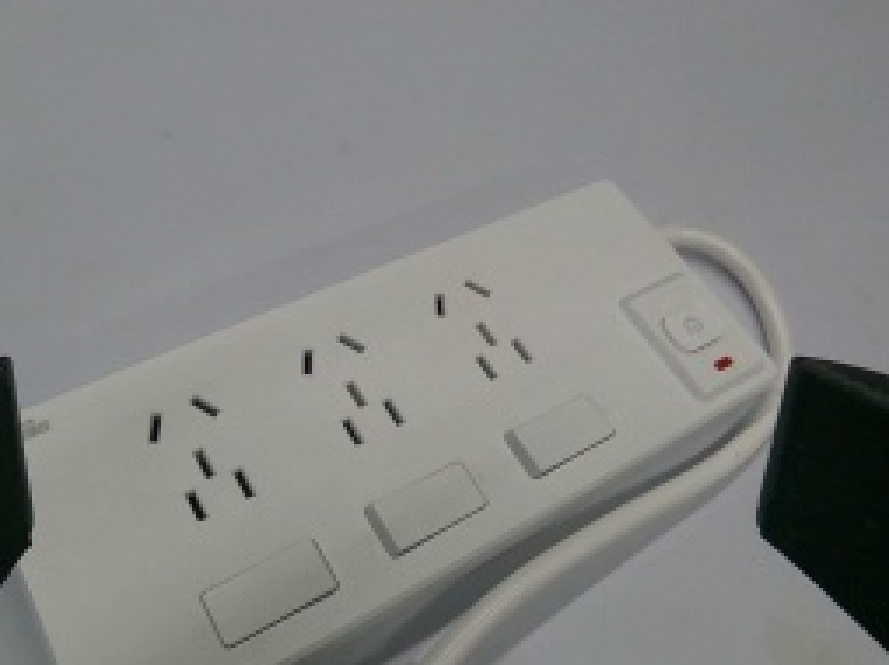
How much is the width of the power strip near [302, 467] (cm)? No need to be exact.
9 cm
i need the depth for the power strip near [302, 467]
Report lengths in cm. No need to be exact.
19 cm
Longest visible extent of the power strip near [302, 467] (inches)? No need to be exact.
8 in
